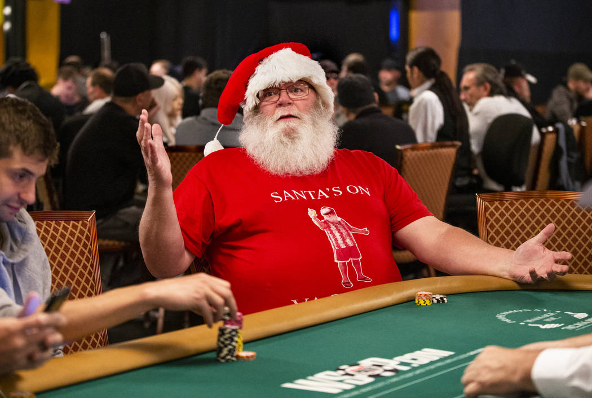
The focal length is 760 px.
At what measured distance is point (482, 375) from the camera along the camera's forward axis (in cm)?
134

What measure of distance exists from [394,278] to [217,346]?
3.70 ft

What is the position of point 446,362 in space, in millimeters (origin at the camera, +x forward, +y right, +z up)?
(1604, 319, -346)

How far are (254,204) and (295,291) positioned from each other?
320mm

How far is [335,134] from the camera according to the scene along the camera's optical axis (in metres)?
2.96

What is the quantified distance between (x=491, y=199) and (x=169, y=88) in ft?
13.2

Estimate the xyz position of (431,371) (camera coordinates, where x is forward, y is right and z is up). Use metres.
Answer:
(1.54, 0.28, -0.35)

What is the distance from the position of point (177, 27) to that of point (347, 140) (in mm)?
13590

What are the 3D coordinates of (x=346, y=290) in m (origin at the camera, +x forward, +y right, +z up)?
(2.46, 0.16, -0.30)

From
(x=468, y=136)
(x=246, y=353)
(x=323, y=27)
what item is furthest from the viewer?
(x=323, y=27)

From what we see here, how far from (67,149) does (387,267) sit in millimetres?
3836

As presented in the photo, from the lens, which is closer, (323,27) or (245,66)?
(245,66)

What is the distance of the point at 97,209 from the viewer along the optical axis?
4.58 metres

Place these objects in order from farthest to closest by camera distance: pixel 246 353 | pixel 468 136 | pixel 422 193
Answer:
pixel 468 136 → pixel 422 193 → pixel 246 353

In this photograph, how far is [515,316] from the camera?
6.63ft

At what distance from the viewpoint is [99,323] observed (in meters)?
1.43

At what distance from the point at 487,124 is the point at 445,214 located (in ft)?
5.55

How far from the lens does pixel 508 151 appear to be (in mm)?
5559

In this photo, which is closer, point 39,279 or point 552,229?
point 39,279

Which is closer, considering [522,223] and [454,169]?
[522,223]

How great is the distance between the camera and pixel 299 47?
2.99 m

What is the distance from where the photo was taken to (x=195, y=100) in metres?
6.91

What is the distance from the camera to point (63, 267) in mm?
2393
